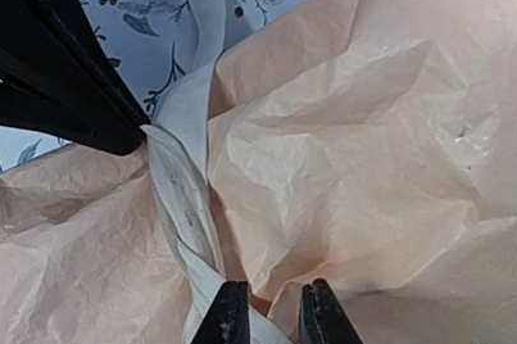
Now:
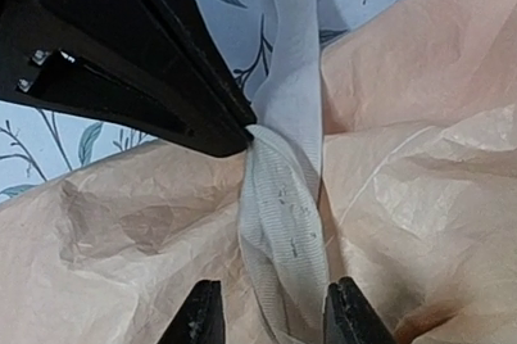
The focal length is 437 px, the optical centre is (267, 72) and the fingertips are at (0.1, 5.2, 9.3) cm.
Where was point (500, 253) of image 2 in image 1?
[351, 198]
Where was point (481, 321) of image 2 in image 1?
[345, 263]
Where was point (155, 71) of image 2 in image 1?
[56, 77]
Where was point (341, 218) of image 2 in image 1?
[215, 186]
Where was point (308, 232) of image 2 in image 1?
[198, 205]
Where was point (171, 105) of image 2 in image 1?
[75, 109]
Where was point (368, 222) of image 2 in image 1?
[231, 183]
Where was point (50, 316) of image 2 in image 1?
out of view
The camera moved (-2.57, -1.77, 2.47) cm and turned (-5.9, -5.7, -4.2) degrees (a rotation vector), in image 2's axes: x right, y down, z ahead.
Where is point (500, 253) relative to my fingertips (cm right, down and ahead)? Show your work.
In image 1: (351, 198)
Lens distortion: too large to triangulate
Depth by eye ~ 9.1 cm
Right of the camera ~ 5.7 cm
Down from the camera ~ 4.4 cm
From the fingertips = (right, down, depth) - fingertips = (5.7, 4.4, 9.1) - (0.1, 5.2, 9.3) = (5.6, -0.8, -0.2) cm
Between the fingers? no
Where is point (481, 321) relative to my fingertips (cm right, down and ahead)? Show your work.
In image 1: (345, 263)
Lens distortion: too large to triangulate
Depth by eye ~ 8.8 cm
Right of the camera ~ 5.4 cm
Down from the camera ~ 6.2 cm
From the fingertips = (right, down, depth) - fingertips = (5.4, 6.2, 8.8) - (0.1, 5.2, 9.3) = (5.3, 1.0, -0.5) cm
Between the fingers? no
